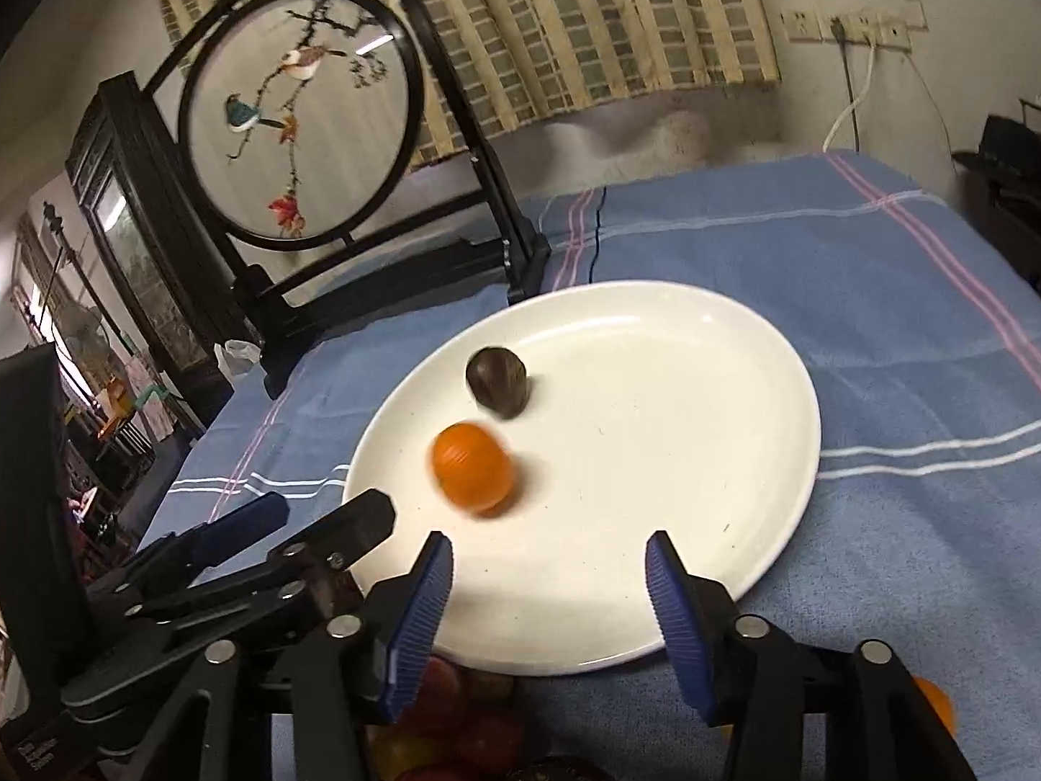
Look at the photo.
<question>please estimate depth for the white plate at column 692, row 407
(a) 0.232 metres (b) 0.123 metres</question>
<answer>a</answer>
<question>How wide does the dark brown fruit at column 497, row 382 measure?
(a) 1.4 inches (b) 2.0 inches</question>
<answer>a</answer>
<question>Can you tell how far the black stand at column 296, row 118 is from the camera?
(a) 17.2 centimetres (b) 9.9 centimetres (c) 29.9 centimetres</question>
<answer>c</answer>
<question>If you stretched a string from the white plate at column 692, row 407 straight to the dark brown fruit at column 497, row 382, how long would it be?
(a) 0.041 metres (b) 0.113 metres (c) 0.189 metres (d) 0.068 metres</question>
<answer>b</answer>
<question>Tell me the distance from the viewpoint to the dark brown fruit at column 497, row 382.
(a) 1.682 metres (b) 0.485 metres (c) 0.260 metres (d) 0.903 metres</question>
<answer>c</answer>
